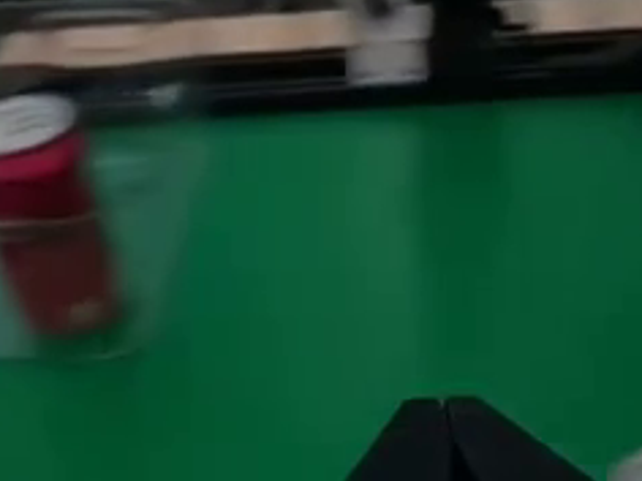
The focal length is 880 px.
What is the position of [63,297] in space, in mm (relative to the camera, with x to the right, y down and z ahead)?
(-138, 31, 479)

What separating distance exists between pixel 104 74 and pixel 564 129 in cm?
36.9

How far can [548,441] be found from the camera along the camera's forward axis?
43.0cm

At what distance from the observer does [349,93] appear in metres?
0.690

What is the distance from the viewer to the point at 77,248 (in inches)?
18.37

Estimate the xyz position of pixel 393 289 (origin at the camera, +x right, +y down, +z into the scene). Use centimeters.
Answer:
(4.4, 3.0, 52.6)

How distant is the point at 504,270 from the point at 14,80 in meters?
0.442

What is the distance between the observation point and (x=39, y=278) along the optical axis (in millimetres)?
470

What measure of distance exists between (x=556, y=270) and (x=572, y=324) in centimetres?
4.7

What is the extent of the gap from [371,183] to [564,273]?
0.154 meters

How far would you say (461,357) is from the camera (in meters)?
0.480

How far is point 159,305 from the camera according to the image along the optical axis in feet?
1.730

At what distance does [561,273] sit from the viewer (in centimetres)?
52.7

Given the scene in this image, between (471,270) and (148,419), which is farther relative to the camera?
(471,270)

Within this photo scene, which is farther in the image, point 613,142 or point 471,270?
point 613,142

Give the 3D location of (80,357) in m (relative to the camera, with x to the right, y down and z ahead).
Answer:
(-0.136, 0.067, 0.500)

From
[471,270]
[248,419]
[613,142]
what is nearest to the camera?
[248,419]

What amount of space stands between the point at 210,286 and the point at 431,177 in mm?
176

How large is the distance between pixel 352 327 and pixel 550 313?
0.376 feet

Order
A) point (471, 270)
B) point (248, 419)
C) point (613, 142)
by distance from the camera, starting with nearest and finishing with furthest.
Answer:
point (248, 419) → point (471, 270) → point (613, 142)

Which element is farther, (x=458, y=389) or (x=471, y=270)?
(x=471, y=270)

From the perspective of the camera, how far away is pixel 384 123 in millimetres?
675

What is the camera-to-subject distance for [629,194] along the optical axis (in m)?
0.583
